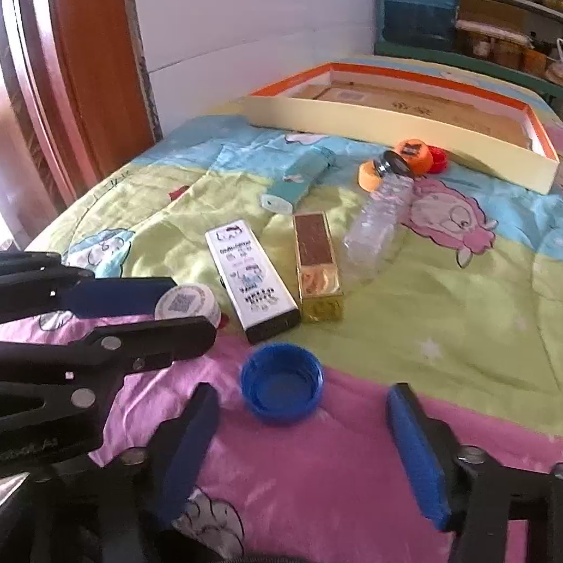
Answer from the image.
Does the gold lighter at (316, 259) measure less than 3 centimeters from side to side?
yes

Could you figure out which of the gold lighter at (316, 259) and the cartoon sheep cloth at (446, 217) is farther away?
cartoon sheep cloth

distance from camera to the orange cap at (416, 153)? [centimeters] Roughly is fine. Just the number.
22

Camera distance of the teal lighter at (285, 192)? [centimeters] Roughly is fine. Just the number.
20

